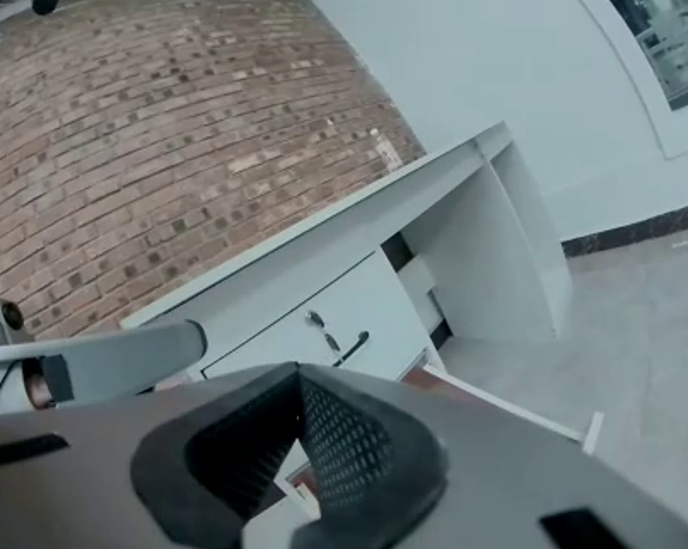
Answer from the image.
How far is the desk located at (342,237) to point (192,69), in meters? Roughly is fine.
1.07m
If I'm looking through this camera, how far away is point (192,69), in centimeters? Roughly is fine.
75cm
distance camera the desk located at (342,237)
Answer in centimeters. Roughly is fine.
38cm
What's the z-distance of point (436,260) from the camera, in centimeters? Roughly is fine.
101cm
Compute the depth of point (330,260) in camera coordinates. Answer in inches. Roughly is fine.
15in
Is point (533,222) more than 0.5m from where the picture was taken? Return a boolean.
True
